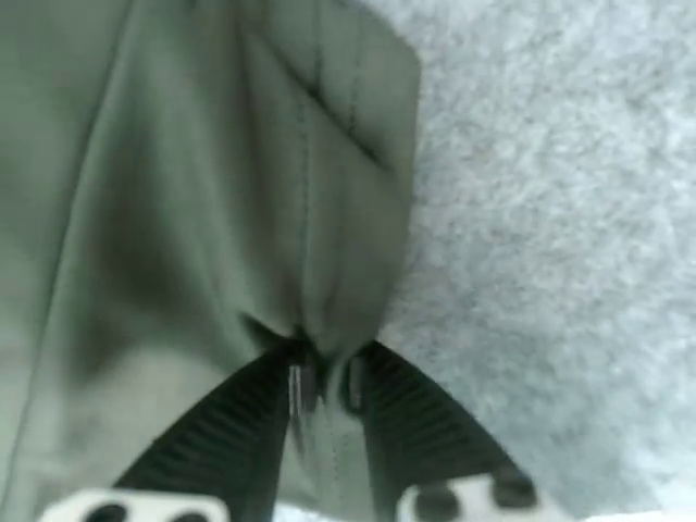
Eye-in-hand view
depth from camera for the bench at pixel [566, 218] About 10.7 centimetres.
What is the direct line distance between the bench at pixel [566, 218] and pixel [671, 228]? 2.0 centimetres or so.
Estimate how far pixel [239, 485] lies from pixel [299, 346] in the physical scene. It's about 4.8 centimetres.
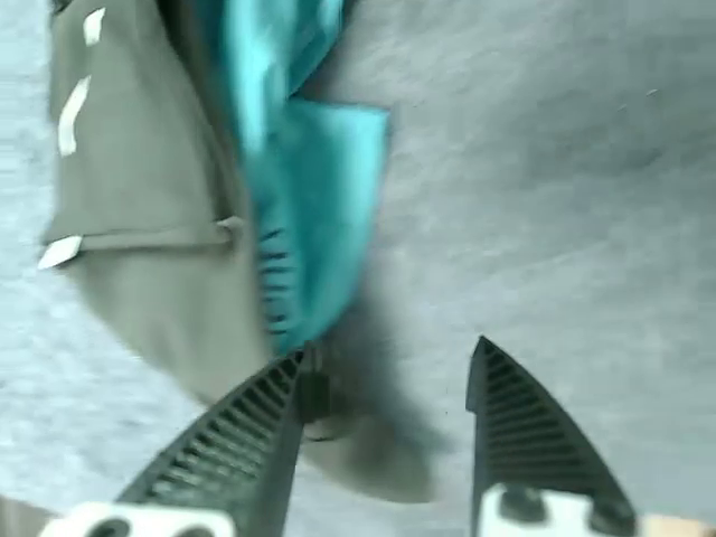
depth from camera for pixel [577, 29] About 18.6 centimetres.
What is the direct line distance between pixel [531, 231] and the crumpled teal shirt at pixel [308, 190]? 9.0 centimetres or so.
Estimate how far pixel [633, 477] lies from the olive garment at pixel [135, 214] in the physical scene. It's about 23.9 centimetres.
